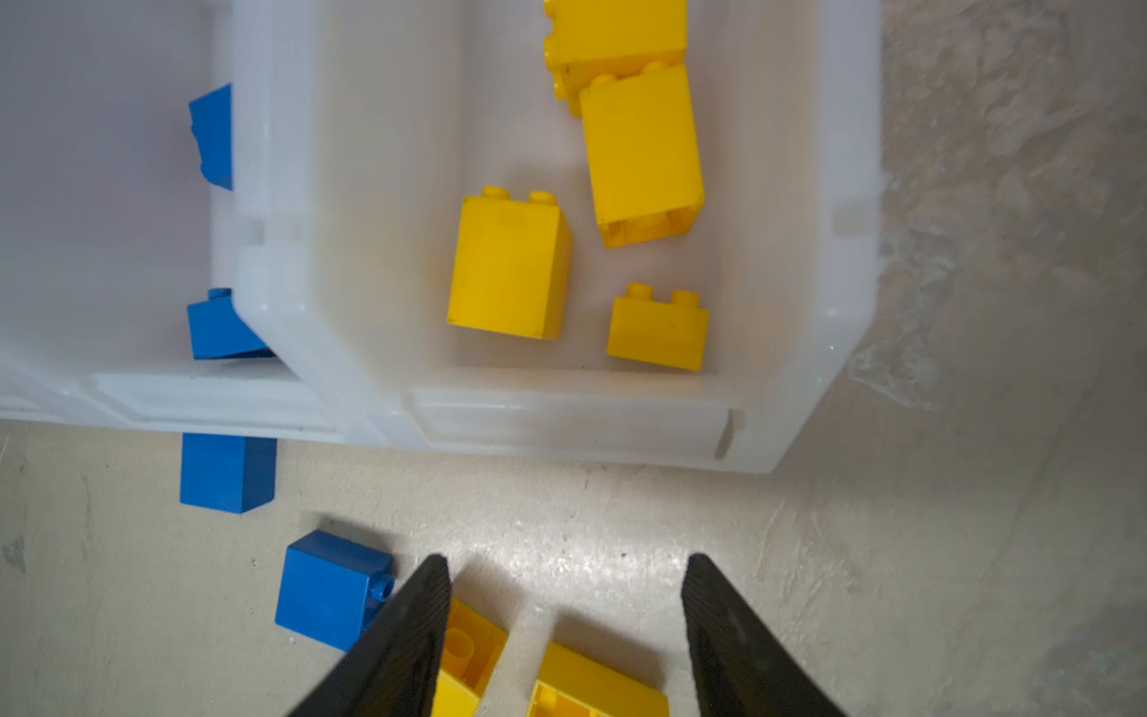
The yellow brick located at 659,332 appears at a camera distance of 0.13 m.
The maximum extent of the yellow brick located at 659,332 is roughly 0.03 m.
The camera is separated from the blue lego located at 336,586 by 0.16 m.
The yellow block located at 515,240 and the yellow brick located at 659,332 sit about 0.05 m from each other.
The depth of the yellow block located at 515,240 is 0.12 m.
